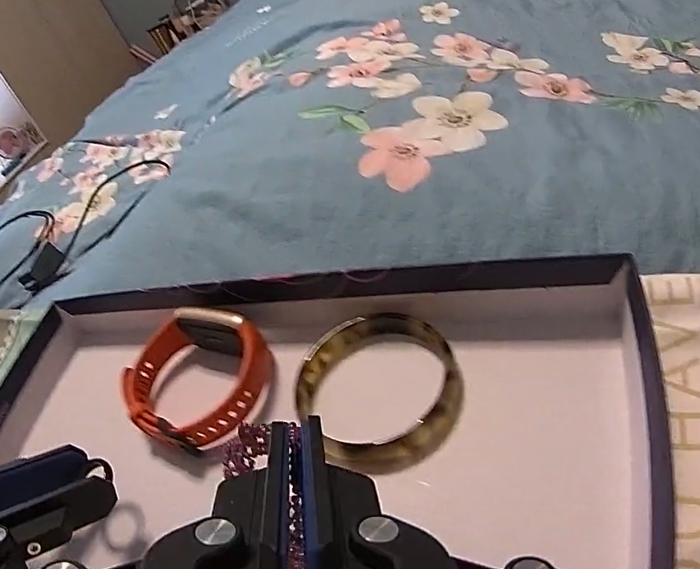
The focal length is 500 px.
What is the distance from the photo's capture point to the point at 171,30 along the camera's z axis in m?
2.07

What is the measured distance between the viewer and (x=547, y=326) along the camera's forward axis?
17.3 centimetres

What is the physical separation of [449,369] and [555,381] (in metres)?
0.04

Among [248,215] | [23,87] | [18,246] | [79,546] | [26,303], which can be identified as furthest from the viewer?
[23,87]

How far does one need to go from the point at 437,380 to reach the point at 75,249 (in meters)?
0.61

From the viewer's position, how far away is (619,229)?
0.972 feet

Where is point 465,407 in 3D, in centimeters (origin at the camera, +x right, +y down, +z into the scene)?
(4.1, 4.2, 16.6)

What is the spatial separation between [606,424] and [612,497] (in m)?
0.03

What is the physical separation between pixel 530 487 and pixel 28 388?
25.9 centimetres

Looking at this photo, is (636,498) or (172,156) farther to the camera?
(172,156)

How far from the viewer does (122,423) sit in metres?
0.21

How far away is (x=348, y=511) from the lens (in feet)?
0.28

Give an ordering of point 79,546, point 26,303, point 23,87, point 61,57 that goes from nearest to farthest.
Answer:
point 79,546, point 26,303, point 23,87, point 61,57

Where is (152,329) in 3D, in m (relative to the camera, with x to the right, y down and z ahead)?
(-0.102, 0.023, 0.242)

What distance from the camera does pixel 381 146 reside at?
1.350ft

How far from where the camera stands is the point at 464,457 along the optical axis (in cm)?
15.4

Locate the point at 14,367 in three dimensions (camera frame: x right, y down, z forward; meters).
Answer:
(-0.187, 0.045, 0.228)

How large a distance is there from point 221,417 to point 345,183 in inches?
10.24

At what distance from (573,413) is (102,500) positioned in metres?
0.17

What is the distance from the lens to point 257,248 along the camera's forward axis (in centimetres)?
40.7

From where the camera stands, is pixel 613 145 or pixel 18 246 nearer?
pixel 613 145

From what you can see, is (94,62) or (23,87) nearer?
(23,87)

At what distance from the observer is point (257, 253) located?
0.41m
